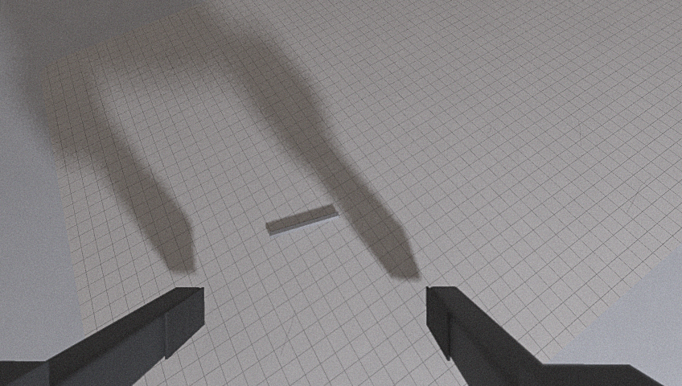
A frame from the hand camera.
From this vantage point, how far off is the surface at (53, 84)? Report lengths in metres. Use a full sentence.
Seen from the camera, the surface at (53, 84) lies at a depth of 0.211 m.
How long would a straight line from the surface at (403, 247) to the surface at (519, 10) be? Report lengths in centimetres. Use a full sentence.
distance from the surface at (403, 247) to the surface at (519, 10) is roughly 23.6 cm
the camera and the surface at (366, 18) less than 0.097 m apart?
no
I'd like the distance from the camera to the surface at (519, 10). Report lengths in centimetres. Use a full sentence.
The distance from the camera to the surface at (519, 10) is 22.1 cm.
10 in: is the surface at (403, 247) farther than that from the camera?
no
